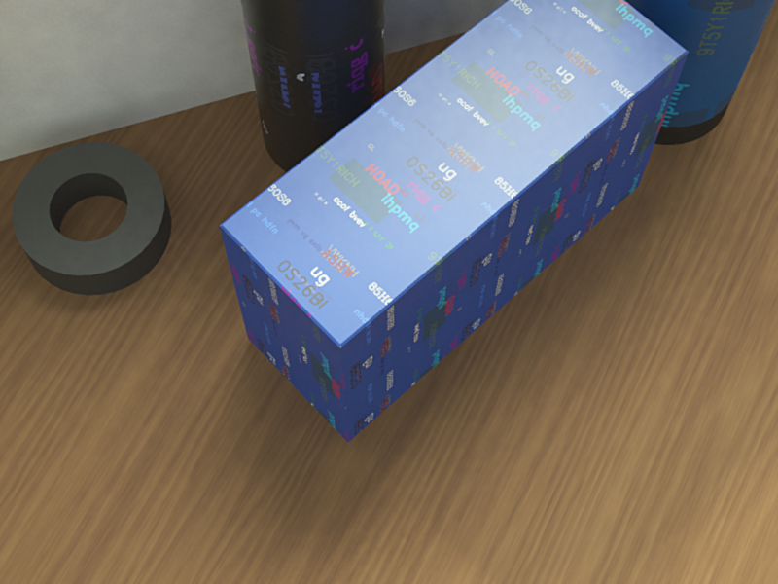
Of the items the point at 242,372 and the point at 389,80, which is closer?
the point at 242,372

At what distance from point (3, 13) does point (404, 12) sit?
0.171 meters

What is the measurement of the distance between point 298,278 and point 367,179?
44 mm

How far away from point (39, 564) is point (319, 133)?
197mm

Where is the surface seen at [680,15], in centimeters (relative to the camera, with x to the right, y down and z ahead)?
(10.9, -10.4, 47.0)

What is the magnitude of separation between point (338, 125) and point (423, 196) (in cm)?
8.5

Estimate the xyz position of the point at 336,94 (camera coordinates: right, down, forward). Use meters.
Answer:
(-0.020, -0.075, 0.477)

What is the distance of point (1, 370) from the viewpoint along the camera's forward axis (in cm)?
50.3

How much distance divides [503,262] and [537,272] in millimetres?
51

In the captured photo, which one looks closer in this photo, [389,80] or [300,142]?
[300,142]

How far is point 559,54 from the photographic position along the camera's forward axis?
1.473 ft

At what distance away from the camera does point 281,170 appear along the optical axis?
1.780 feet

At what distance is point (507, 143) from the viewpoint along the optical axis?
43.3 cm

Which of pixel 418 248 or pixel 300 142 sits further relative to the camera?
pixel 300 142

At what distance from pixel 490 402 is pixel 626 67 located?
14.1 cm

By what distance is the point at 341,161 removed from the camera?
430 mm

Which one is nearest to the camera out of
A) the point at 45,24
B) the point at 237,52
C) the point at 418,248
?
the point at 418,248

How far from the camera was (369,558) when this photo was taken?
1.549ft

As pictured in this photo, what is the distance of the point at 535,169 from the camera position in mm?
429

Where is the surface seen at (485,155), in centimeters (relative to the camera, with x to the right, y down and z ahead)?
(3.3, -4.7, 43.1)

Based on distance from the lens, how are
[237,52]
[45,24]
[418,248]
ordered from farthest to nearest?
[237,52] > [45,24] > [418,248]

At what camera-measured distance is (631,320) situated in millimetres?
513

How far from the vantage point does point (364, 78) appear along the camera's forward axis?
18.81 inches
